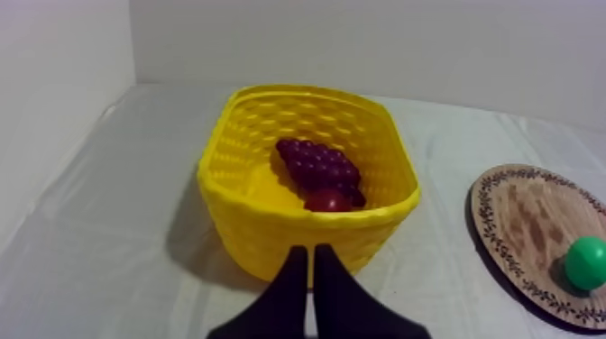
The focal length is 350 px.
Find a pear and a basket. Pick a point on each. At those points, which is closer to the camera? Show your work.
Pear: at (588, 262), depth ≈ 29.4 cm
Basket: at (270, 239), depth ≈ 26.0 cm
Comparison: 26.0 < 29.4
Closer: basket
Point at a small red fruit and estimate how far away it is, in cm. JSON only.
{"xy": [328, 201], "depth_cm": 35.6}
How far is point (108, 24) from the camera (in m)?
0.537
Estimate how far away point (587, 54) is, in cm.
62.2
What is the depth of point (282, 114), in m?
0.447
